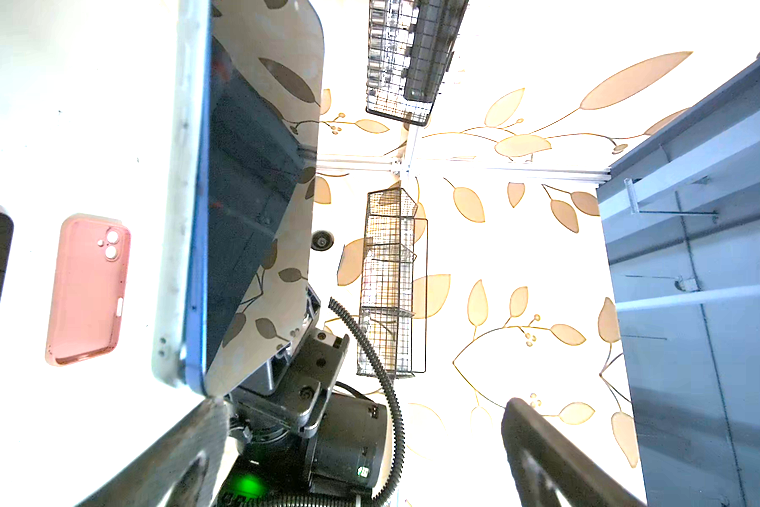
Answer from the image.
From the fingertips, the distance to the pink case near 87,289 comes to 397 mm.
